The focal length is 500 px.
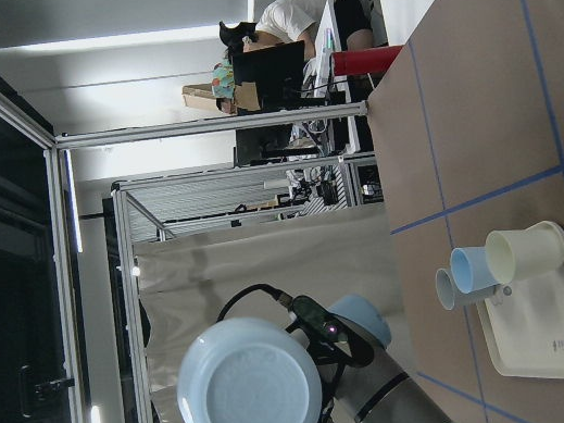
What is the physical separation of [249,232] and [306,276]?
0.291 meters

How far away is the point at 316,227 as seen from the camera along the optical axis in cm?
202.9

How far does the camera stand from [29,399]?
125.7 centimetres

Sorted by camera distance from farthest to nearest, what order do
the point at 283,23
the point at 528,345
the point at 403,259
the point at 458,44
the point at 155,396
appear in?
the point at 283,23 → the point at 155,396 → the point at 403,259 → the point at 458,44 → the point at 528,345

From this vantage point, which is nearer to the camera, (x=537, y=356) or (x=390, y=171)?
(x=537, y=356)

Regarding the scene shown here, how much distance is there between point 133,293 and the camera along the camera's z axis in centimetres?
193.9

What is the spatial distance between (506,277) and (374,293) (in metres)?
1.331

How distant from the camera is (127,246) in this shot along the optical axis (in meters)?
1.993

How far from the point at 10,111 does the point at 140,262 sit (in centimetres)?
94.6

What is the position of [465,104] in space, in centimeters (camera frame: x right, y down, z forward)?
(33.5, -19.5, 91.6)

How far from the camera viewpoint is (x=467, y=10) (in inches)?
33.93

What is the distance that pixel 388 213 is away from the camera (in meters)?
1.449

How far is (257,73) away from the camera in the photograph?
2237 mm

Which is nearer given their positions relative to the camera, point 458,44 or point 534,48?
point 534,48

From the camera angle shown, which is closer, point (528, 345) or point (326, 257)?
point (528, 345)

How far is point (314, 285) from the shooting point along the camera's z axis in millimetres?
1997

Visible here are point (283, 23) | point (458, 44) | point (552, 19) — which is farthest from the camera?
point (283, 23)

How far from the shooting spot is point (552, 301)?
732 millimetres

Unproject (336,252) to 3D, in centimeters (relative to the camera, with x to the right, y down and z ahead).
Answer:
(21.9, 16.7, 202.0)

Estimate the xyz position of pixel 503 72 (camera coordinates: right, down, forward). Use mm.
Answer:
(345, -217, 781)

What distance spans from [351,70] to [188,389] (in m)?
1.110

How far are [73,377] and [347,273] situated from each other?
109.0 centimetres

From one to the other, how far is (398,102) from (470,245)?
446mm
